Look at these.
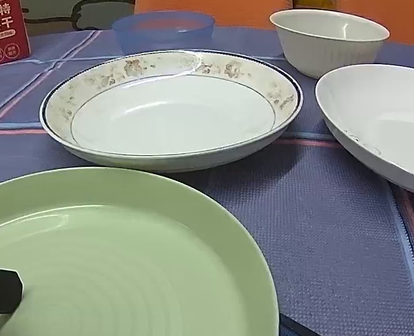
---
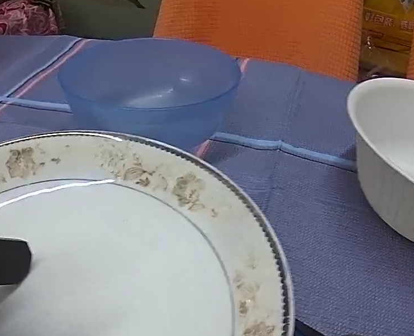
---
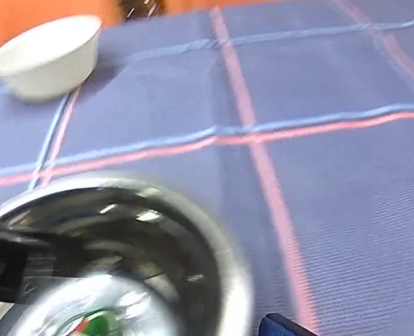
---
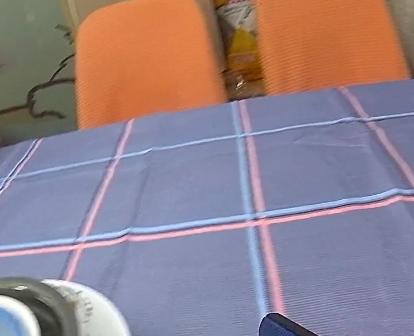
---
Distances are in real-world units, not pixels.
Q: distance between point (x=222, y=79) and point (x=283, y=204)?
Roughly 64.4 cm in a straight line.
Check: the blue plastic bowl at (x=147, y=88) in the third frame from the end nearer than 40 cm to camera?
Yes
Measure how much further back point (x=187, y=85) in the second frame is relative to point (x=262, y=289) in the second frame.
13.0 cm farther.
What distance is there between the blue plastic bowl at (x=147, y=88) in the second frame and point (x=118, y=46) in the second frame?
approx 3.4 cm
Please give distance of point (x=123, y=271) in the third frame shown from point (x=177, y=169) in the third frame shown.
About 11.6 cm.
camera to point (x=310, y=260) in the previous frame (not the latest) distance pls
That's 19.9 cm.
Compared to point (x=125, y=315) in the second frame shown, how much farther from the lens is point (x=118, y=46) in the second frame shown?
By about 12.1 cm.
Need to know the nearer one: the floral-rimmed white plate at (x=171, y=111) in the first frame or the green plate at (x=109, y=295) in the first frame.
The green plate is nearer the lens.
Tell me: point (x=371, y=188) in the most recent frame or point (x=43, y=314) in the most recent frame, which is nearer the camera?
Point (x=43, y=314) in the most recent frame sits closer.
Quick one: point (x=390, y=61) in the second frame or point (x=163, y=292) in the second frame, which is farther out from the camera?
Point (x=390, y=61) in the second frame is more distant.
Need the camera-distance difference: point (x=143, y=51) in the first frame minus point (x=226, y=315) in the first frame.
My estimate is 23.7 cm.
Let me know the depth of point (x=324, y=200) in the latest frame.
Roughly 34.6 cm.
